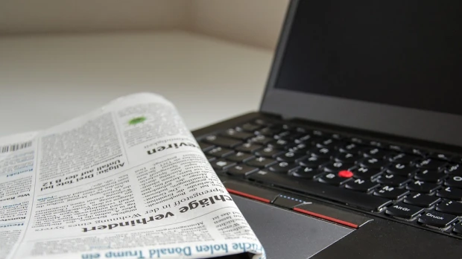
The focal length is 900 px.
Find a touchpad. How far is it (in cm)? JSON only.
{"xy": [288, 234], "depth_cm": 41.2}
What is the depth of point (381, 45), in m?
0.557
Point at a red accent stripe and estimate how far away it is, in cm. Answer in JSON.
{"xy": [326, 217], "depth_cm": 42.4}
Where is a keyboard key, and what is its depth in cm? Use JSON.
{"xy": [322, 191], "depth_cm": 45.6}
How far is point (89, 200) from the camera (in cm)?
41.8
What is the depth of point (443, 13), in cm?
52.8
